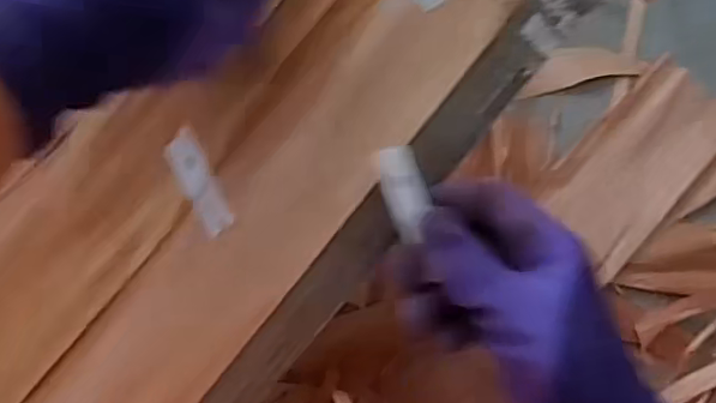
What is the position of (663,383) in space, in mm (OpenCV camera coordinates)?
(536, 319, 1171)

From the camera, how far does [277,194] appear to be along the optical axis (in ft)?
1.113

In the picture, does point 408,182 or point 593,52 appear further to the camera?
point 593,52

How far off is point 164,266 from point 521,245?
0.164m

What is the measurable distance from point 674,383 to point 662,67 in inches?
22.52

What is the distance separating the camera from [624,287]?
1219 millimetres

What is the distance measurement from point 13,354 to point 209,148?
0.408 feet

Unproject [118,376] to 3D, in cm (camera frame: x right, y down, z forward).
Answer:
(-10.9, 8.0, 32.4)

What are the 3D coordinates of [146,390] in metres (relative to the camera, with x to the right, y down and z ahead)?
(-0.097, 0.087, 0.325)

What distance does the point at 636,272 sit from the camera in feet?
4.011

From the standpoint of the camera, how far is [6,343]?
12.41 inches

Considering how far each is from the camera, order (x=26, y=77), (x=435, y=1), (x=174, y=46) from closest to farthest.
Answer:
1. (x=26, y=77)
2. (x=174, y=46)
3. (x=435, y=1)

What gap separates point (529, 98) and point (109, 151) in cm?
103.0

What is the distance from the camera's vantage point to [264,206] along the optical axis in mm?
337

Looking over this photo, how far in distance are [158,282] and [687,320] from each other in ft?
3.835

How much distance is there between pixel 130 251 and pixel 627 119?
1.115 metres

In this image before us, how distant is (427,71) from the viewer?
352mm

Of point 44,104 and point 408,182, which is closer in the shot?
point 44,104

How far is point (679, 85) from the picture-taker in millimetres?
1244

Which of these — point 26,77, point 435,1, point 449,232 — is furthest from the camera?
point 435,1

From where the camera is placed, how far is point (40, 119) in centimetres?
21.5

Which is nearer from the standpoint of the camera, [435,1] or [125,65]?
[125,65]

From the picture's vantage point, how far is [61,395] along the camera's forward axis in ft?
1.045
